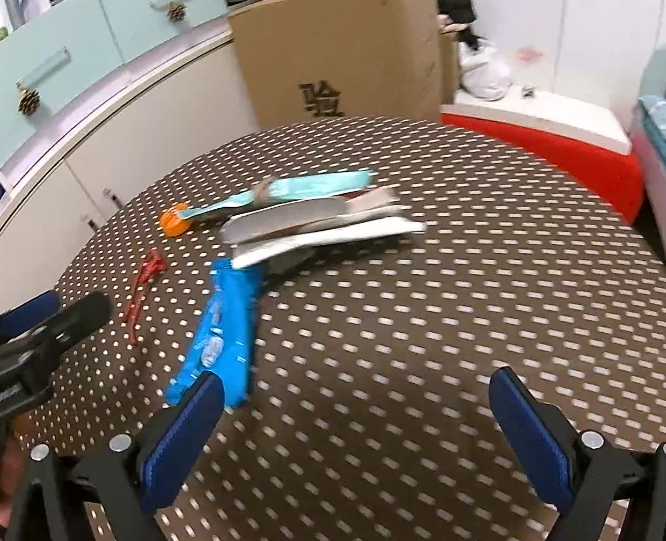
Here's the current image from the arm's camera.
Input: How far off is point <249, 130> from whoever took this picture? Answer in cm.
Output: Estimated at 85.6 centimeters.
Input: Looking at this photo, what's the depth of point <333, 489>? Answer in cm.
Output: I'd estimate 12.2 centimeters.
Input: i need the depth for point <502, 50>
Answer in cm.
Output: It's 93.5 centimeters away.
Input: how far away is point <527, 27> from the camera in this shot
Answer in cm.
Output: Somewhere near 80.6 centimeters.
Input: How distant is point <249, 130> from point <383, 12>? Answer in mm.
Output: Roughly 503 millimeters in a straight line.
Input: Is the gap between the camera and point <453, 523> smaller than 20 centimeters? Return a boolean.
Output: true
